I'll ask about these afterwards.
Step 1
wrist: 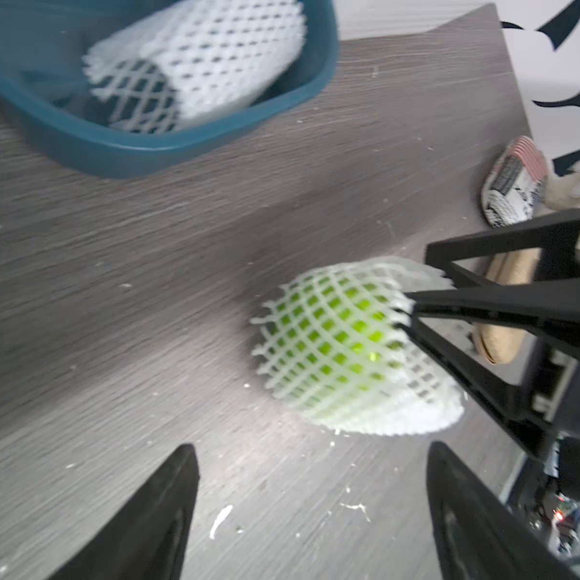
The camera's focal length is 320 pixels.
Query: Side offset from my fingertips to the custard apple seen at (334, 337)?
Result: Right: 0.014 metres.
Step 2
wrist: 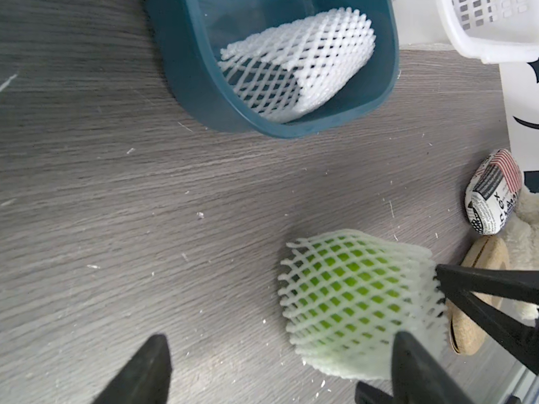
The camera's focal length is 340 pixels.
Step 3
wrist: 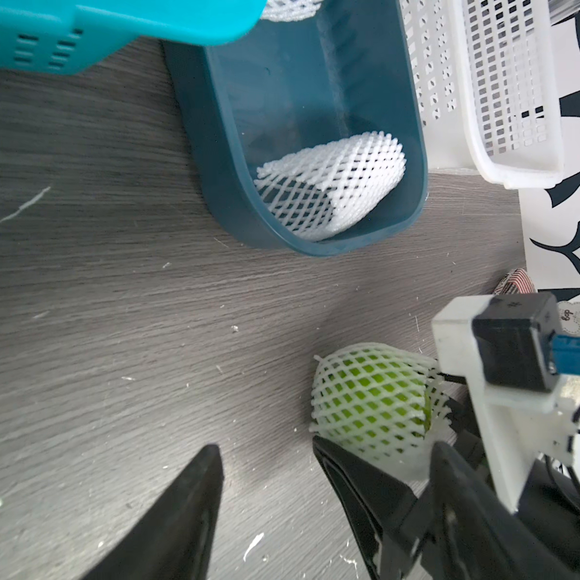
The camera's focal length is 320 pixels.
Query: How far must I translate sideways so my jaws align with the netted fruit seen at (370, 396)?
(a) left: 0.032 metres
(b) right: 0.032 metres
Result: b
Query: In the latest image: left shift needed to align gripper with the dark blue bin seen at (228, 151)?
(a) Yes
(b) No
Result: a
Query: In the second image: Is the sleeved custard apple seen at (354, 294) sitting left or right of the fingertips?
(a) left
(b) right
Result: b
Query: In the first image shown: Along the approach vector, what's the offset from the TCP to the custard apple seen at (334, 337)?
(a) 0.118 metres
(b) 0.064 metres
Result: b
